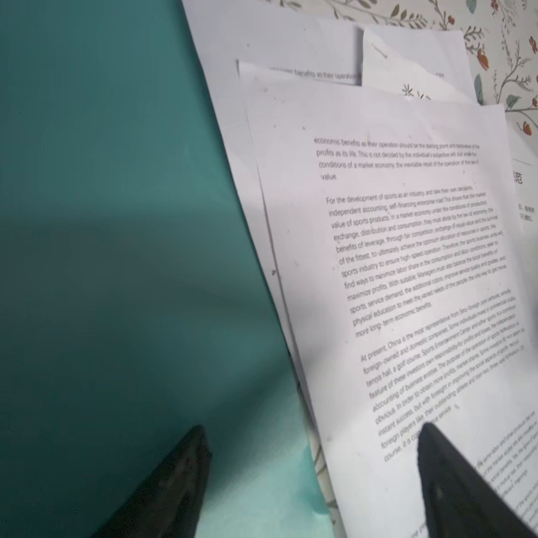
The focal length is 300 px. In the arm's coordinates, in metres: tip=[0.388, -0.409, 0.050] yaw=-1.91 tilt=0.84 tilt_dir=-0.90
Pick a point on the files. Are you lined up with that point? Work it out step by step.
Files: at (417, 279)
Going straight down, the gripper lands at: (272, 424)
Gap right in the picture ≈ 0.085 m
Gap up in the picture ≈ 0.061 m
Picture right, in the arm's axes = (cos(yaw), sin(yaw)) = (cos(-1.91), sin(-1.91)) = (-0.333, -0.943)
Picture up, in the arm's axes = (-sin(yaw), cos(yaw)) = (0.943, -0.333)
Move = gap right × picture right + gap up × picture up = 0.085 × (-0.333, -0.943) + 0.061 × (0.943, -0.333) = (0.029, -0.100) m
Target = tip + move = (0.388, -0.409) + (0.029, -0.100) = (0.417, -0.509) m
Length of the move = √(0.029² + (-0.100)²) = 0.104 m
Lined up (within 0.02 m)? 0.104 ≥ 0.02, so no
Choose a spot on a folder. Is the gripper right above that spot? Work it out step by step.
Folder: at (44, 233)
Going straight down, the gripper lands at: (272, 424)
Gap right in the picture ≈ -0.077 m
Gap up in the picture ≈ 0.059 m
Picture right, in the arm's axes = (cos(yaw), sin(yaw)) = (cos(-1.91), sin(-1.91)) = (-0.333, -0.943)
Picture up, in the arm's axes = (-sin(yaw), cos(yaw)) = (0.943, -0.333)
Move = gap right × picture right + gap up × picture up = -0.077 × (-0.333, -0.943) + 0.059 × (0.943, -0.333) = (0.081, 0.053) m
Target = tip + move = (0.388, -0.409) + (0.081, 0.053) = (0.469, -0.356) m
Length of the move = √(0.081² + 0.053²) = 0.097 m
Lined up (within 0.02 m)? 0.097 ≥ 0.02, so no
